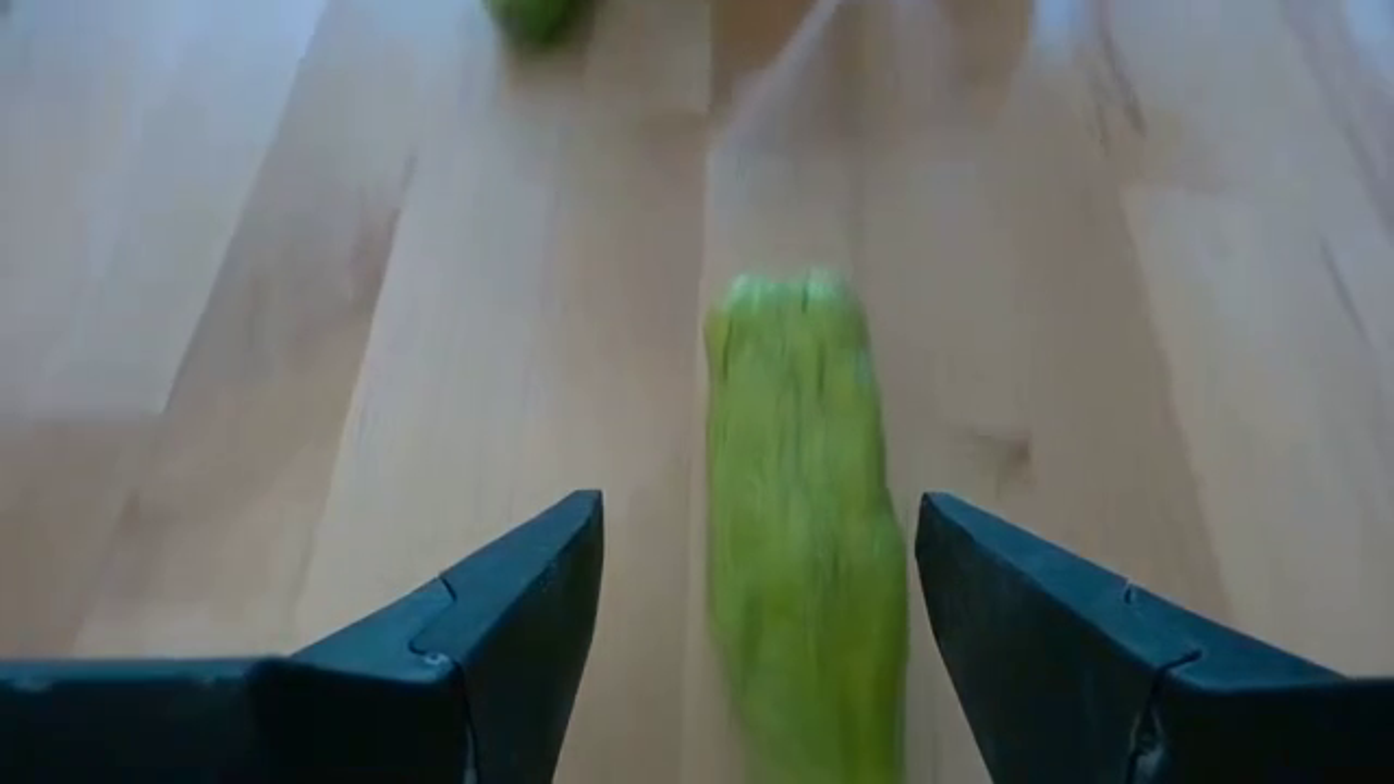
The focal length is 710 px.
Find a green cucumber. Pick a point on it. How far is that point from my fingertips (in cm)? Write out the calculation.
Where the fingertips would meet: at (768, 522), depth ~ 11.0 cm
Green cucumber: at (806, 512), depth ~ 13.8 cm
Forward = object depth - fingertip depth = 13.8 - 11.0 = 2.8 cm
Right of the fingertips ~ 1.0 cm
Down from the fingertips ~ 0.3 cm
Straight-line distance = sqrt(forward**2 + right**2 + down**2) = sqrt(2.8**2 + 1.0**2 + 0.3**2) = 3.0 cm
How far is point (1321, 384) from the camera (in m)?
0.207
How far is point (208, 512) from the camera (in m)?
0.171
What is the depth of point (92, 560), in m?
0.164
